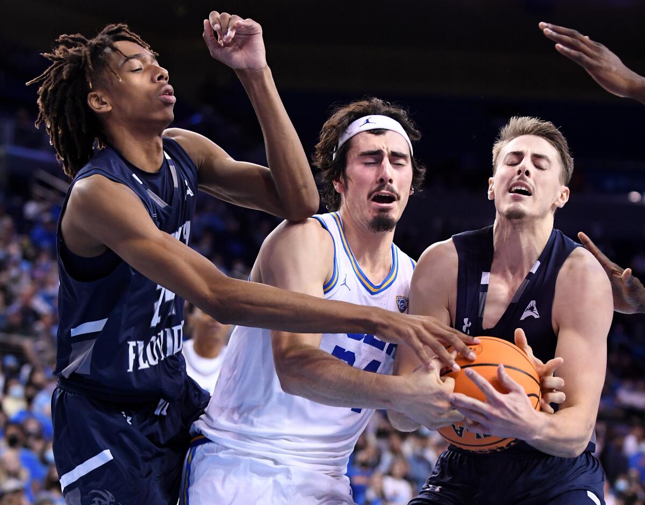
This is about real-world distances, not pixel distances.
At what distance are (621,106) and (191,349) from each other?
1579 cm

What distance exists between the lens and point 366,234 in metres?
3.67

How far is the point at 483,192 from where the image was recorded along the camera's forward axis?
1669cm

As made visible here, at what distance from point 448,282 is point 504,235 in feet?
1.14

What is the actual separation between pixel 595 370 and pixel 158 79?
222 cm

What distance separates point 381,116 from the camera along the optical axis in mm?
3889

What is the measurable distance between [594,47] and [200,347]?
11.9ft

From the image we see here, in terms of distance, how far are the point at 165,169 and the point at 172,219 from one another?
0.77ft

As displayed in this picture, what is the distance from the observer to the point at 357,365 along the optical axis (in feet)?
11.3

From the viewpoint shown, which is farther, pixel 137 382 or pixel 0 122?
pixel 0 122

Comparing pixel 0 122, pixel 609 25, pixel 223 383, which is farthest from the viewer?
pixel 609 25

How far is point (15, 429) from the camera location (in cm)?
805

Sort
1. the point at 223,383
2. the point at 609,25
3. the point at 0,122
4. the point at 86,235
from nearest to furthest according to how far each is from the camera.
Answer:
the point at 86,235
the point at 223,383
the point at 0,122
the point at 609,25

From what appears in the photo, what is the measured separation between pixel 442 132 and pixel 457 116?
52 cm

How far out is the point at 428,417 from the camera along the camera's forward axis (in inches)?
112

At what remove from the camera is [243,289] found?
283 centimetres

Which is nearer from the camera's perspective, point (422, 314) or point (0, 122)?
point (422, 314)

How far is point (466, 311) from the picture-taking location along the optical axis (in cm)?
336

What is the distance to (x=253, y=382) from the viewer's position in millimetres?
3479

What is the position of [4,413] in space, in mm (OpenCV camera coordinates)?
(-3529, 1787, 8422)

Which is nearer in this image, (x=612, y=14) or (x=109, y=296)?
(x=109, y=296)

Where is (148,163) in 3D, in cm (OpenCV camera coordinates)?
(-75, -38, 329)

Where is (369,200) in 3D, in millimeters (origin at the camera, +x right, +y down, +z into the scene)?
(224, -246, 3619)
